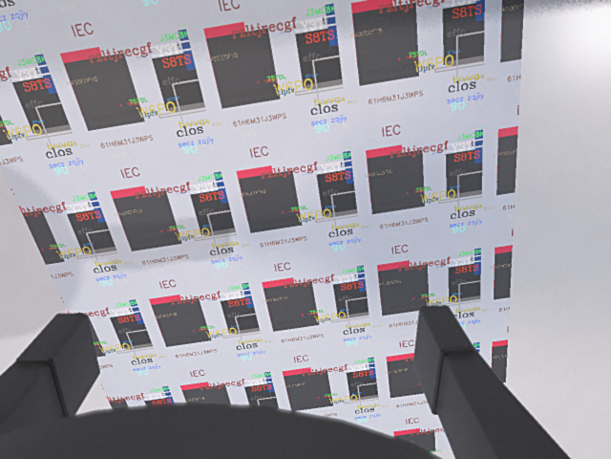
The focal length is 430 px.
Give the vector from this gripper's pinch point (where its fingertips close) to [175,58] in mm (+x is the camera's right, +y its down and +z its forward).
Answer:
(-36, -92, 49)

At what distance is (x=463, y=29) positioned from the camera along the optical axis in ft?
0.52

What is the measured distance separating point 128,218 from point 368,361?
13.6 cm

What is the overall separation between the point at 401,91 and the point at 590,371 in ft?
0.60

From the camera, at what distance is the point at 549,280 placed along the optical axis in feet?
0.67

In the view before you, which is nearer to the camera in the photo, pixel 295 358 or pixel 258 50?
pixel 258 50

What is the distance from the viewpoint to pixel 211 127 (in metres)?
0.17

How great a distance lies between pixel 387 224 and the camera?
189mm

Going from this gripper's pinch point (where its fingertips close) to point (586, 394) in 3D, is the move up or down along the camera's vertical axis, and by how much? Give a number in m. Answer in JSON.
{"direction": "down", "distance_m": 0.062}

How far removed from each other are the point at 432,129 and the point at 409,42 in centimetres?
3.5

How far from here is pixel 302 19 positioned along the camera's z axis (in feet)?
0.51

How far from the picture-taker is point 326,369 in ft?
0.73

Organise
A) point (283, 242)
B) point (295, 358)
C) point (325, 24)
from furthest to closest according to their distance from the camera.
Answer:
point (295, 358), point (283, 242), point (325, 24)

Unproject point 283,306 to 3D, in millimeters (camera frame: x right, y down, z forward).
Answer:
(-11, 37, 205)

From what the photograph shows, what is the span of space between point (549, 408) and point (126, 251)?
23.8 cm

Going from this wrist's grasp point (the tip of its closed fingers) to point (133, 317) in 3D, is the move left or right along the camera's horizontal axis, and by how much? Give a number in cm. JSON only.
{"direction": "left", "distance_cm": 7.0}

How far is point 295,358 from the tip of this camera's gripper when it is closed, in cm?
11.4

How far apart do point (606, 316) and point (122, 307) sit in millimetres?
237

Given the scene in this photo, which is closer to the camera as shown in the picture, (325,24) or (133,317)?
(325,24)

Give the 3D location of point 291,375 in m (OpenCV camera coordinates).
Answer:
(-0.007, 0.076, 0.223)

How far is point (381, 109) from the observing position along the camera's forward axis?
169 millimetres

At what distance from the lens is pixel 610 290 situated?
0.21m

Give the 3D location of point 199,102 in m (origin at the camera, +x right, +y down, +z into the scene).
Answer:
(-0.041, -0.049, 0.166)

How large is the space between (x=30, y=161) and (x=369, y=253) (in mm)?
148

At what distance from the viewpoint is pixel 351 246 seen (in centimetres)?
19.3

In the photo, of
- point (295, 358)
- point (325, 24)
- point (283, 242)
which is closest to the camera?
point (325, 24)
